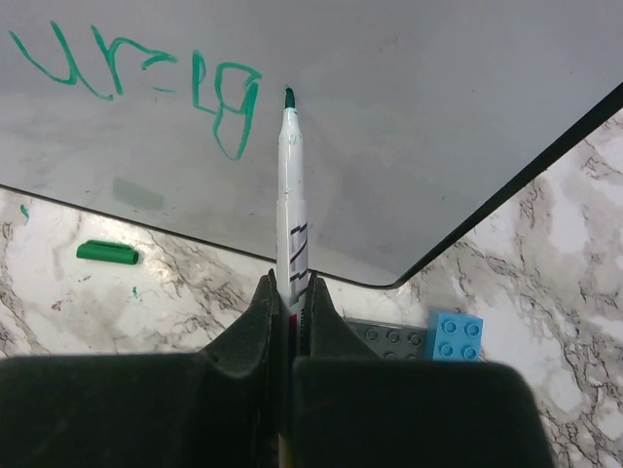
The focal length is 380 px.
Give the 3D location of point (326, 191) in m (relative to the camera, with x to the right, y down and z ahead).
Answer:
(0.006, -0.021, 0.179)

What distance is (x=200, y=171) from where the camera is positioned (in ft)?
0.627

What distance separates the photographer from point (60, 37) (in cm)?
12.9

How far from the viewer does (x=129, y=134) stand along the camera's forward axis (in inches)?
6.90

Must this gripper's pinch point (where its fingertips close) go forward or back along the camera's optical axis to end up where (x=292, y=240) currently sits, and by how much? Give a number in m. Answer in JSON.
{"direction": "back", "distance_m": 0.031}

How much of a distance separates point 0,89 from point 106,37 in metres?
0.082

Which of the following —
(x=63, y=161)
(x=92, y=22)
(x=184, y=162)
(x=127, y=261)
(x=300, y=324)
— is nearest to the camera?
(x=300, y=324)

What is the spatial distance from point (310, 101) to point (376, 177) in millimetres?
46

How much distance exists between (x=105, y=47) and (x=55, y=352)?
0.835 ft

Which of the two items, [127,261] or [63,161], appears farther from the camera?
[127,261]

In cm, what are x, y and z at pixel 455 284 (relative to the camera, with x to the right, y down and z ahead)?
(10.7, 3.7, 29.1)

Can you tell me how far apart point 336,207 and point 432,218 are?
4.6 centimetres

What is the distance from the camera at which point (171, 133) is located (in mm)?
166

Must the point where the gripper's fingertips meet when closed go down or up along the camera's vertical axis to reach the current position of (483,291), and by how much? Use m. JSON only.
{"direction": "down", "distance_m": 0.022}

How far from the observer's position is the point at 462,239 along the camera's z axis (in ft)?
0.955

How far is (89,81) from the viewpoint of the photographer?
0.147 metres

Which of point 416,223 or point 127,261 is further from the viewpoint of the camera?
point 127,261

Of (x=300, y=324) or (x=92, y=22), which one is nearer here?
(x=300, y=324)

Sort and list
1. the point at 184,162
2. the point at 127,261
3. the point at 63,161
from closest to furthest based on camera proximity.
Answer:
the point at 184,162, the point at 63,161, the point at 127,261

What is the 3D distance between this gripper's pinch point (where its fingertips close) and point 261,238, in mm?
110

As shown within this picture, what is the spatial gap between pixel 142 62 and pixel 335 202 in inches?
3.90

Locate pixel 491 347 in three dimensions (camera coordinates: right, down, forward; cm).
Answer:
(13.6, 8.5, 29.1)

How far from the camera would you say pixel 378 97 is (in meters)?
0.119

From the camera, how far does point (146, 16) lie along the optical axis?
11.2cm

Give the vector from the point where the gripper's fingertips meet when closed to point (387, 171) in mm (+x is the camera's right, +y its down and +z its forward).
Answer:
(36, -46, 4)

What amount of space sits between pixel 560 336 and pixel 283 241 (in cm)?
27.4

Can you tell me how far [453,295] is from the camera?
291mm
